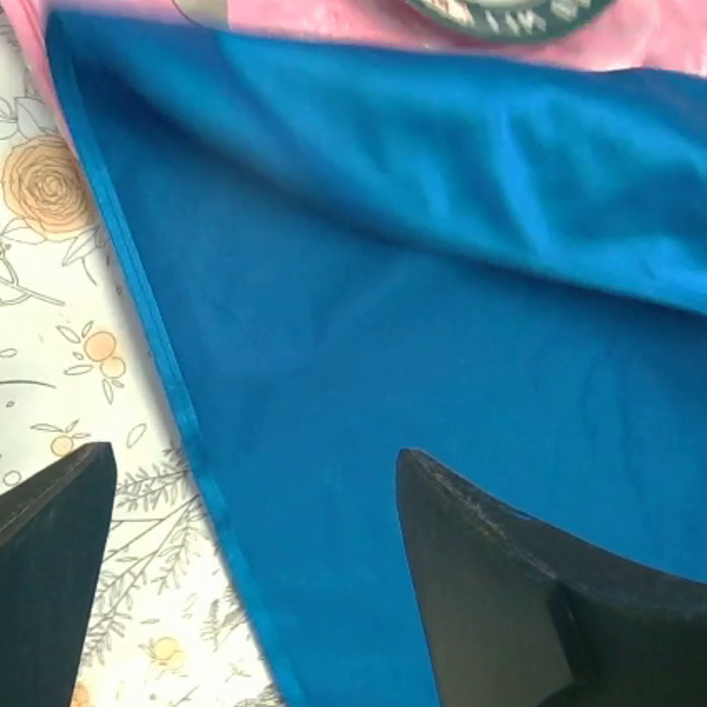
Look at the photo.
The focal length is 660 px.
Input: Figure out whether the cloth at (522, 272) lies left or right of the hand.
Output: right
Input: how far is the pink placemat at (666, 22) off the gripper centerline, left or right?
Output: 0.217 m to the right
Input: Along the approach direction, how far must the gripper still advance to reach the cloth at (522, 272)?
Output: around 0.171 m
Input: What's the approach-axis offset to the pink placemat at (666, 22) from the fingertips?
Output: around 0.288 m
